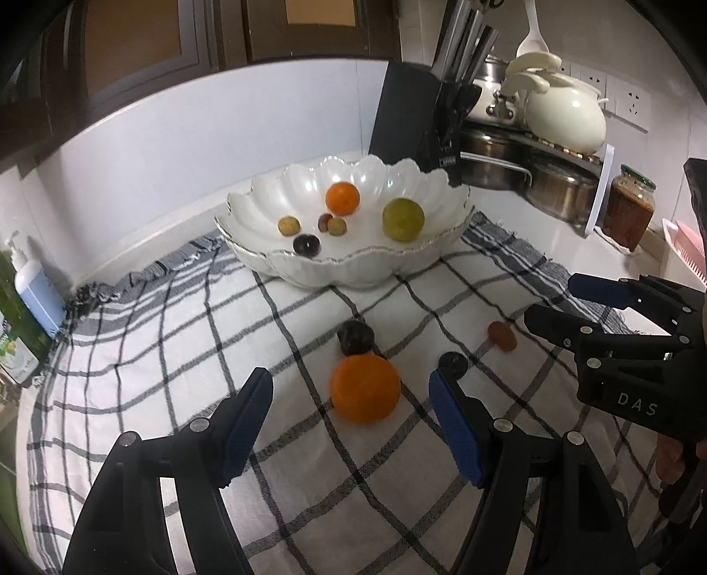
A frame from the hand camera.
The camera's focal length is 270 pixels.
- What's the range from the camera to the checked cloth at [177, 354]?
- The checked cloth at [177, 354] sits about 8.5 inches away.
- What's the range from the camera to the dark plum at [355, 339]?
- The dark plum at [355, 339] sits about 7.8 inches away.
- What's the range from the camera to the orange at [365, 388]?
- The orange at [365, 388] sits about 6.0 inches away.
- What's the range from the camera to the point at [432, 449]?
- The point at [432, 449] sits about 5.8 inches away.
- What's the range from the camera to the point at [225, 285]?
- The point at [225, 285] sits about 11.1 inches away.
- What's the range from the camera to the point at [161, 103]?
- The point at [161, 103] sits about 9.0 inches away.
